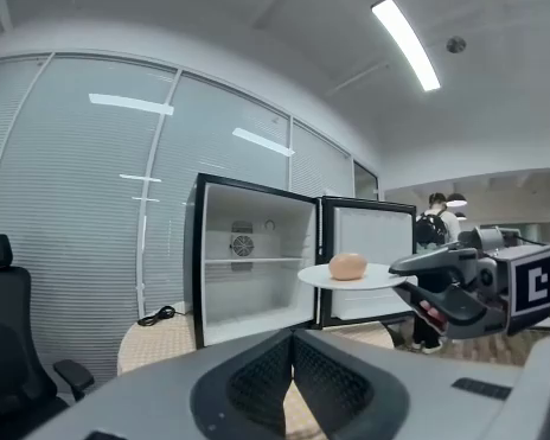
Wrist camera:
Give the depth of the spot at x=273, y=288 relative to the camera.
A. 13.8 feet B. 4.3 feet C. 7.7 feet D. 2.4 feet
D
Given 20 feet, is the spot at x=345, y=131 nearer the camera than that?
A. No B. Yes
B
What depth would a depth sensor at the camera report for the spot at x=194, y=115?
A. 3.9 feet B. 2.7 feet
A
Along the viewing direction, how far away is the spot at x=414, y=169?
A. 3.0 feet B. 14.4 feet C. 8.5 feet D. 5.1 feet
C
